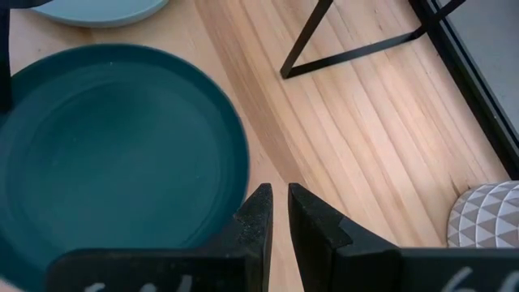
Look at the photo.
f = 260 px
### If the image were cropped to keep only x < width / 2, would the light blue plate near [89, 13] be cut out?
no

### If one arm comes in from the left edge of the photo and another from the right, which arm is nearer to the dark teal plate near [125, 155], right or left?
left

